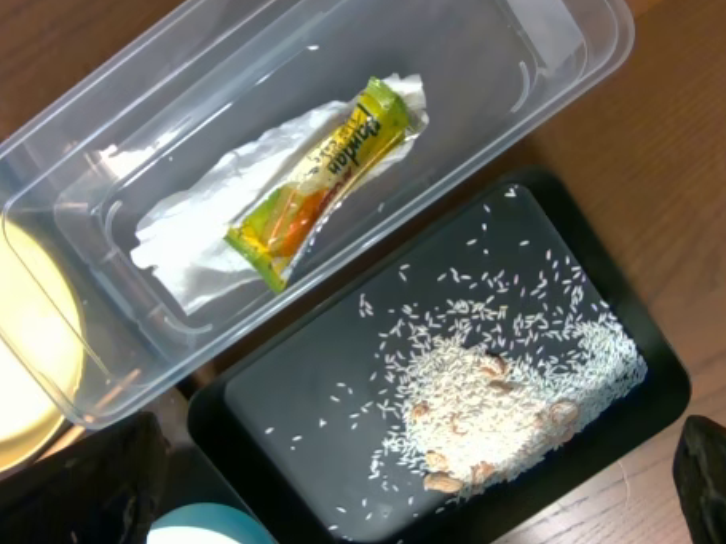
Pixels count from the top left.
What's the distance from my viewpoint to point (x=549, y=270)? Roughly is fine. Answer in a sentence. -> Looking through the camera, point (x=549, y=270) is about 33 cm away.
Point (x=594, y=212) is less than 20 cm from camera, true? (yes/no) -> No.
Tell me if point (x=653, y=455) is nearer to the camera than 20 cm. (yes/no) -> No.
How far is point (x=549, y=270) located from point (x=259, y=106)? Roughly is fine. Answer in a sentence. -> Point (x=549, y=270) and point (x=259, y=106) are 21 cm apart.
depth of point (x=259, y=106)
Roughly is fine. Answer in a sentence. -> Relative to the camera, point (x=259, y=106) sits at a depth of 33 cm.
